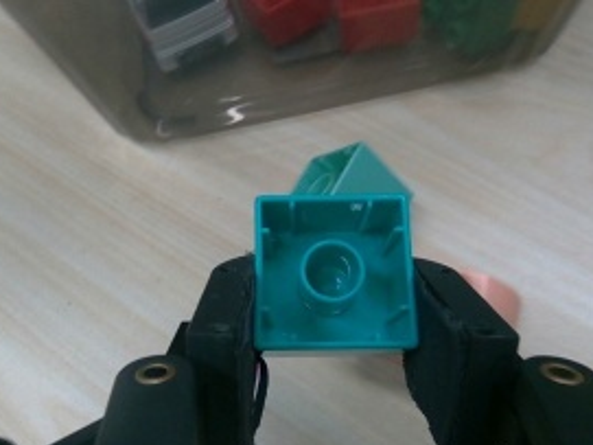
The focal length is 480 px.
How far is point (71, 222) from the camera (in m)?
0.198
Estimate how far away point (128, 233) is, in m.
0.193
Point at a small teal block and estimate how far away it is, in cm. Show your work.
Position in the image: (333, 257)
Opposite edges: (257, 272), (412, 272)
Apparent size = 412 - 257 = 155 px
Physical size: about 3.0 cm
Depth = focal length * physical size / apparent size = 480 * 3.0 / 155 = 9.3 cm
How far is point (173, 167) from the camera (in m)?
0.202
